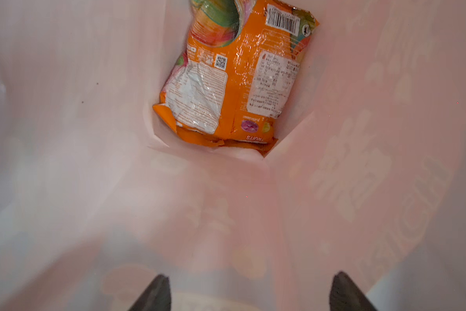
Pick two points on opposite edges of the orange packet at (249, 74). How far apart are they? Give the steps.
Real size ≈ 11.7 cm
Edge pixels: (183, 52), (291, 88)
Size in pixels = √((291 - 183)² + (88 - 52)²) = 114 px
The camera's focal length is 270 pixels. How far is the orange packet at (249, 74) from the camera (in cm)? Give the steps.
Depth = focal length · real size / size in pixels = 270 · 11.7 / 114 = 27.7 cm
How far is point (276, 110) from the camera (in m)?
0.290
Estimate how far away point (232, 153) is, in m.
0.288
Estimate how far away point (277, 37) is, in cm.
26.8
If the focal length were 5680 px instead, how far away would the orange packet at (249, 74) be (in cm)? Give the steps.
Depth = focal length · real size / size in pixels = 5680 · 11.7 / 114 = 582.9 cm
